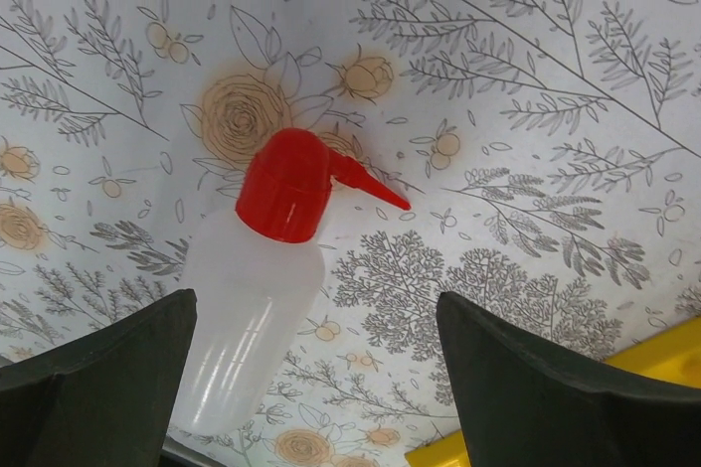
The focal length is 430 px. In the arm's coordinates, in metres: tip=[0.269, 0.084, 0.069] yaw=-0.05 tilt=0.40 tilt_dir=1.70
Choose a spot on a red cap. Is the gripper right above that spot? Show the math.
Red cap: at (284, 196)
Going straight down, the gripper lands at: (329, 220)
Error right in the picture ≈ -0.013 m
Error up in the picture ≈ 0.029 m
Picture right, in the arm's axes = (cos(yaw), sin(yaw)) = (cos(-0.05), sin(-0.05)) = (0.999, -0.050)
Picture up, in the arm's axes = (-sin(yaw), cos(yaw)) = (0.050, 0.999)
Move = error right × picture right + error up × picture up = -0.013 × (0.999, -0.050) + 0.029 × (0.050, 0.999) = (-0.012, 0.030) m
Goal = tip + move = (0.269, 0.084) + (-0.012, 0.030) = (0.257, 0.114) m
Distance to move = √((-0.012)² + 0.030²) = 0.032 m
Lined up (within 0.02 m)? 0.032 ≥ 0.02, so no
